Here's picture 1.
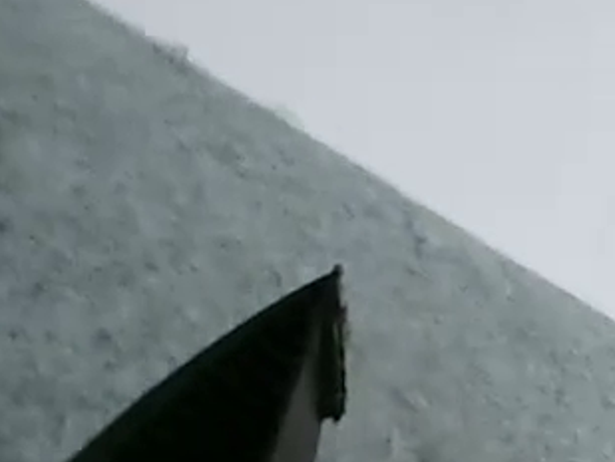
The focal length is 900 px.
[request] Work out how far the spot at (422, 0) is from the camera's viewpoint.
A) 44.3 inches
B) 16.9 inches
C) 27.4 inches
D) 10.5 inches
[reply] B) 16.9 inches
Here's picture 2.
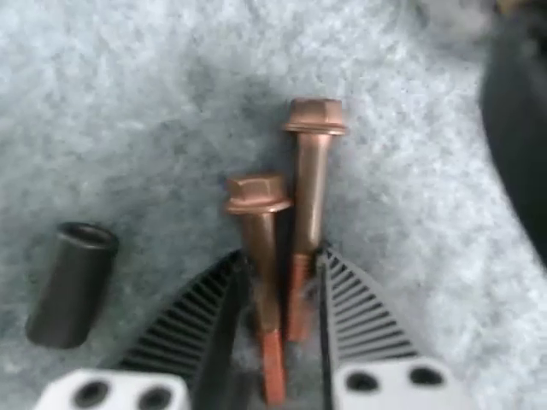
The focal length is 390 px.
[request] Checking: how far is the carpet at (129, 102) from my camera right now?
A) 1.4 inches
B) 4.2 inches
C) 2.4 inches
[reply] B) 4.2 inches
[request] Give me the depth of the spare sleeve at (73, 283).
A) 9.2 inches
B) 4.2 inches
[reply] B) 4.2 inches
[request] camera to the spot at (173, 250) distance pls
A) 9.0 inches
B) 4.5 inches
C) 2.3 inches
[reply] B) 4.5 inches
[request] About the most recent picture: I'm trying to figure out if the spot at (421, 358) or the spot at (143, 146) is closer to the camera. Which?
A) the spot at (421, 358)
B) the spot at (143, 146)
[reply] A) the spot at (421, 358)
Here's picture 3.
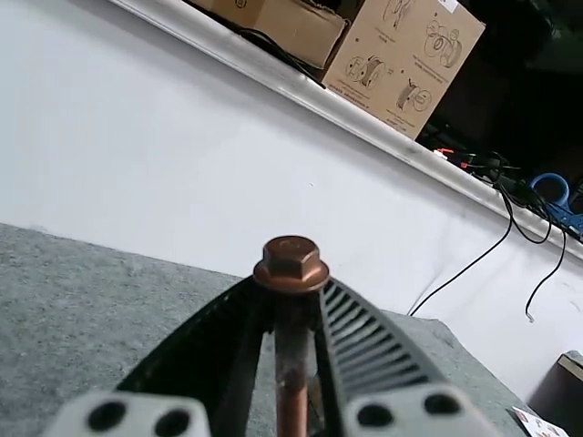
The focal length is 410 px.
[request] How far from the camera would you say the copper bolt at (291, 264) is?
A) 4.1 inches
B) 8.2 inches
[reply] A) 4.1 inches
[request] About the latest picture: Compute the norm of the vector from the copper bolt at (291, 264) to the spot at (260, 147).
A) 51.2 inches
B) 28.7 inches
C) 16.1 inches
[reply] C) 16.1 inches
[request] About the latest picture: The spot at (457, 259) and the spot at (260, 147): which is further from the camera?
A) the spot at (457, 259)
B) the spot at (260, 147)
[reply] A) the spot at (457, 259)
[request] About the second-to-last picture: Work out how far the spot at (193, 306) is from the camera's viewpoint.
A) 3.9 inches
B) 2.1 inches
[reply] A) 3.9 inches
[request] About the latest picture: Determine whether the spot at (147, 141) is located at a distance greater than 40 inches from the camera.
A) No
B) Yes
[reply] A) No
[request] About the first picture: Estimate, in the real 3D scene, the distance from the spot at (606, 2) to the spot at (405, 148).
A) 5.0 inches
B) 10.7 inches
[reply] A) 5.0 inches
